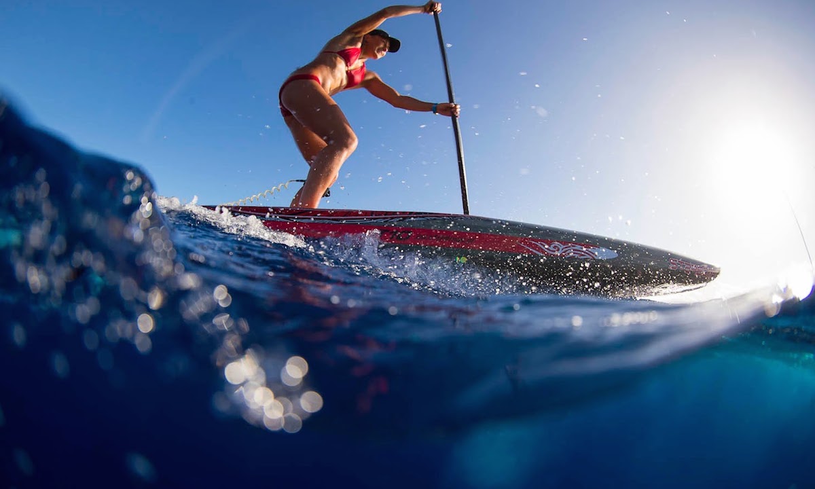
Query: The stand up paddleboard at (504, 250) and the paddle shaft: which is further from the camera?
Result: the paddle shaft
